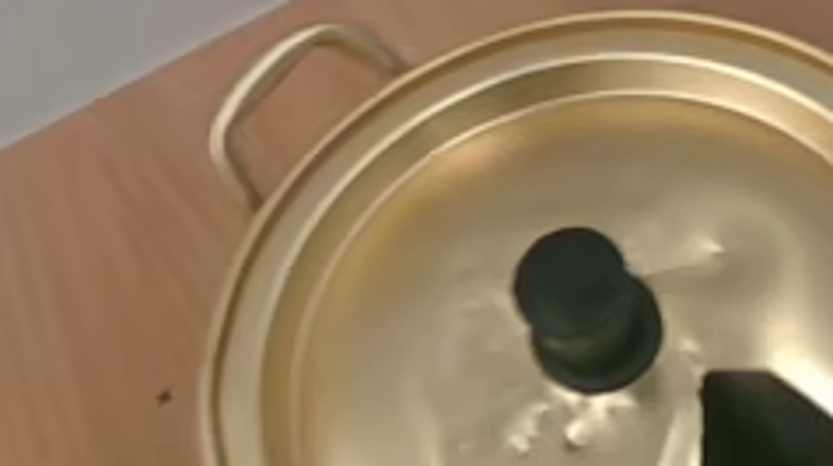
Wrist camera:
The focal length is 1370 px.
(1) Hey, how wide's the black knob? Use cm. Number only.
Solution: 2.5
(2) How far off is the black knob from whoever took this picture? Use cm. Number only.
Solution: 25.5
